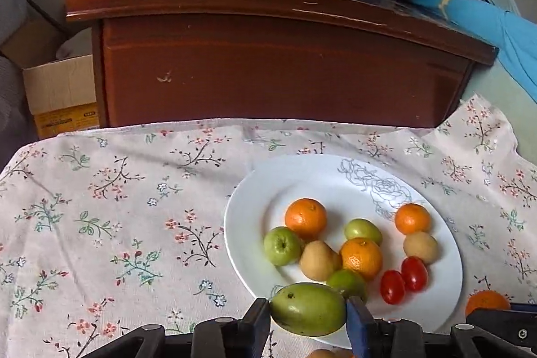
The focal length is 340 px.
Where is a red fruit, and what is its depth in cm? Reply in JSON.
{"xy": [392, 290], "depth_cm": 23.5}
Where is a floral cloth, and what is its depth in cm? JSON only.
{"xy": [100, 233], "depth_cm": 22.9}
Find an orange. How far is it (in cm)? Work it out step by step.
Position in the image: (305, 215)
Endpoints: (289, 205), (322, 229)
Size in pixels = √((322 - 289)² + (229 - 205)²) = 41 px
Real size ≈ 3.2 cm
Distance from the camera = focal length · real size / size in pixels = 340 · 3.2 / 41 = 26.5 cm
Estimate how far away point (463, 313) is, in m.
0.252
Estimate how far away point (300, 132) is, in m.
0.365
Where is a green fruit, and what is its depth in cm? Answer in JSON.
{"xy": [305, 308], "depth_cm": 14.7}
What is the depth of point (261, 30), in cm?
27.5
